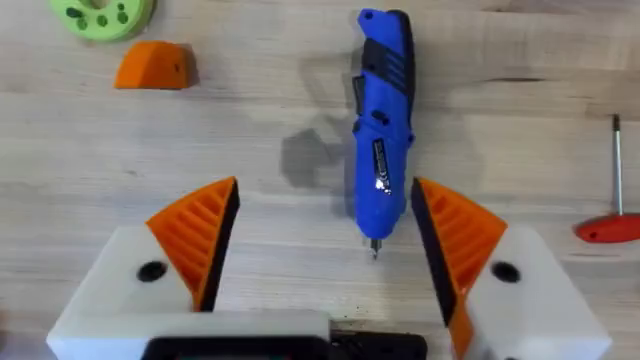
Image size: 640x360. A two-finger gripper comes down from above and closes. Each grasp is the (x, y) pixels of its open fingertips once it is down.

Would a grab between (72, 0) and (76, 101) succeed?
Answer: No

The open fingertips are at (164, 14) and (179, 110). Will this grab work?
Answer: No

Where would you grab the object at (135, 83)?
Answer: [[139, 33], [149, 100]]

